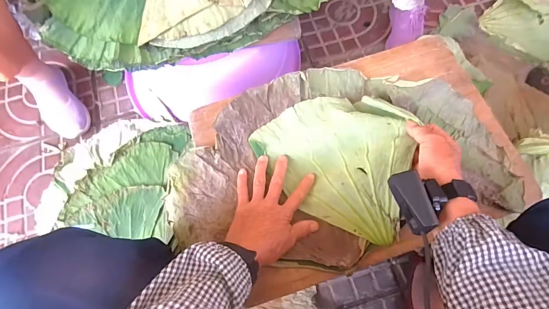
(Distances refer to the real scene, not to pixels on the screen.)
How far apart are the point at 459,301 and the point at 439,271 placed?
4.0cm

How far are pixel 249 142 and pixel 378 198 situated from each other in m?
0.215

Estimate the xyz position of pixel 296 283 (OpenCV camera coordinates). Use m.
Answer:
(0.032, 0.186, 0.460)

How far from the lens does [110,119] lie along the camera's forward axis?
2.885 feet

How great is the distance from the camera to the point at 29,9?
0.664 m

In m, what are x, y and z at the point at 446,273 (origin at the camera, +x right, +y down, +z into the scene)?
(0.176, 0.122, 0.326)

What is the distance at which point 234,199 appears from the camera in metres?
0.491

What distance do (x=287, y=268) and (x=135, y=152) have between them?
1.675 ft

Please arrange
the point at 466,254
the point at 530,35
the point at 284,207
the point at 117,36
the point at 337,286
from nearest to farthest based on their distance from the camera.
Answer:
the point at 466,254
the point at 284,207
the point at 117,36
the point at 337,286
the point at 530,35

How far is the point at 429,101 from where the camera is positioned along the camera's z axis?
50.9cm

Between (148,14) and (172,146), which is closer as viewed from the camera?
(148,14)

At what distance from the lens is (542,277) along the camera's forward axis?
285mm

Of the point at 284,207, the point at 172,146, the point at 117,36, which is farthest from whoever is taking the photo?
the point at 172,146

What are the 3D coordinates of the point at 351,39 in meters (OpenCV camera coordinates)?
(0.232, -0.344, 0.952)

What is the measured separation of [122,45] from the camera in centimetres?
61.3

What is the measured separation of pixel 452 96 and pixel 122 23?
2.023 feet

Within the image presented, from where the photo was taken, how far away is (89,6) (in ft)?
2.102

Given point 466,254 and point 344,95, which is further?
point 344,95

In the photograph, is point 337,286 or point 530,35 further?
point 530,35

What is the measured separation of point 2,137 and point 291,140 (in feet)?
2.807

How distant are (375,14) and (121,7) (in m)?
0.718

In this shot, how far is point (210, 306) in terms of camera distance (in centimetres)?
31.8

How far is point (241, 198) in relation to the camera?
48.3 cm
